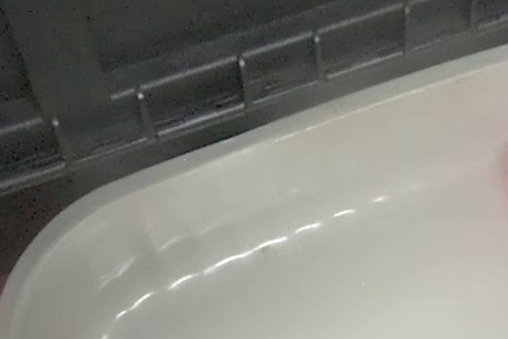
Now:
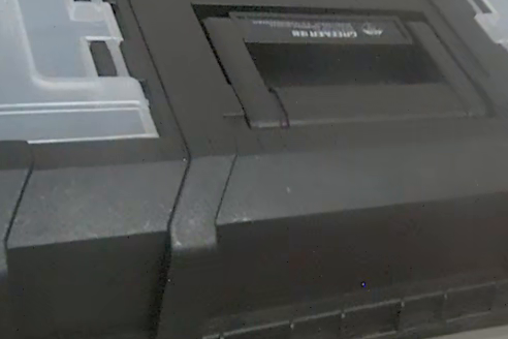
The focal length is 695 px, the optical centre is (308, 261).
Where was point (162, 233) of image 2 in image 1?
out of view
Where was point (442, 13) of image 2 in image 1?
out of view
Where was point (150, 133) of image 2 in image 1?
out of view
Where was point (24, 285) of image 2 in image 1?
out of view
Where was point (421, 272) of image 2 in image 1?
out of view
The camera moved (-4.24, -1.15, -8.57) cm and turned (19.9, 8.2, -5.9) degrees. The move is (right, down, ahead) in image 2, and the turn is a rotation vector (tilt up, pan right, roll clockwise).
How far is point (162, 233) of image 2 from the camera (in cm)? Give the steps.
In image 1: out of view, so can't triangulate
Depth by eye ≈ 24.3 cm
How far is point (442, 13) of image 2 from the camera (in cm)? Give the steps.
In image 1: out of view, so can't triangulate
Depth by eye ≈ 36.5 cm
